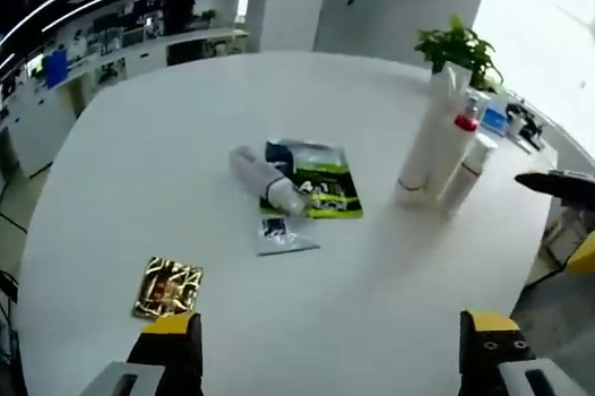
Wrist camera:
Setting something down next to the potted plant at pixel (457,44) but not between the potted plant and the small bottle at pixel (267,182), which side of the potted plant should it go, right or left?
Answer: right
Which side of the small bottle at pixel (267,182), right or left from the camera's view, can a gripper come in from sideways with no risk of bumping the potted plant?
Answer: left
